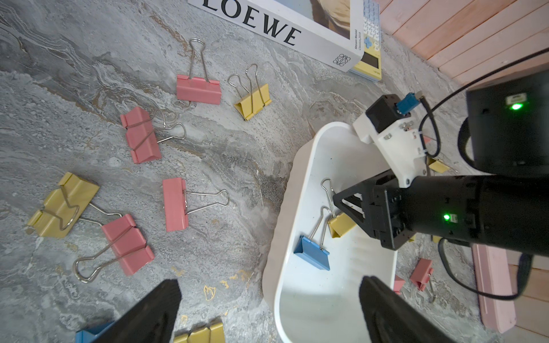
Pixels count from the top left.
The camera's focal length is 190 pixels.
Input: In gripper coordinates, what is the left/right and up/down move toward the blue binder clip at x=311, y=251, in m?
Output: 0.056 meters right, 0.112 meters down
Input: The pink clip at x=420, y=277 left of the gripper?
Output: no
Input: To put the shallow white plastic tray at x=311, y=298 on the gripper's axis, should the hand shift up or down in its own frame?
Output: down
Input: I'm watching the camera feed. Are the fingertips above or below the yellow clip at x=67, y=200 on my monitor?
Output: below
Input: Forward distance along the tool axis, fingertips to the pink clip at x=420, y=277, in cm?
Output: 16.5 centimeters
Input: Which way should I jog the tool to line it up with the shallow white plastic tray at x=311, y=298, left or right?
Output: right
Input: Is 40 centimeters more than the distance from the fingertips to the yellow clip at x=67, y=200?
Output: yes
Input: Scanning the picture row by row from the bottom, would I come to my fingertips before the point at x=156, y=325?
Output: no
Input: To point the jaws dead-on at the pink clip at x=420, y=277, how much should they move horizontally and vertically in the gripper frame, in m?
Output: 0.268 meters right, 0.218 meters down
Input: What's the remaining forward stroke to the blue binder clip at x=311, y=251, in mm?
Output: 123 millimeters
